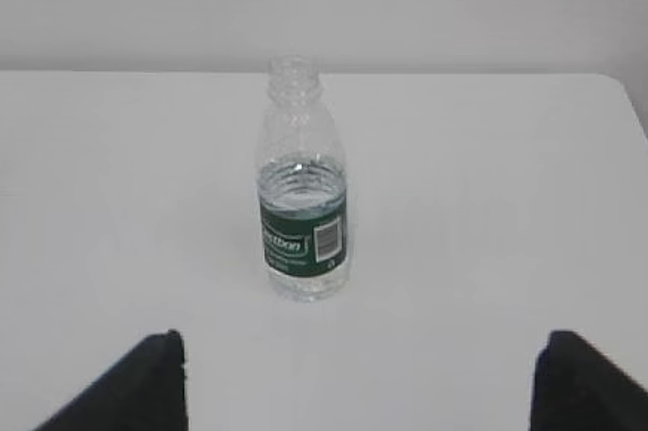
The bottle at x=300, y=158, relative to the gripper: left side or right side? left
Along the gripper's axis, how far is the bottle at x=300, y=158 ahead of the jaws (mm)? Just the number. 335
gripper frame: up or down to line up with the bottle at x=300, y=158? down
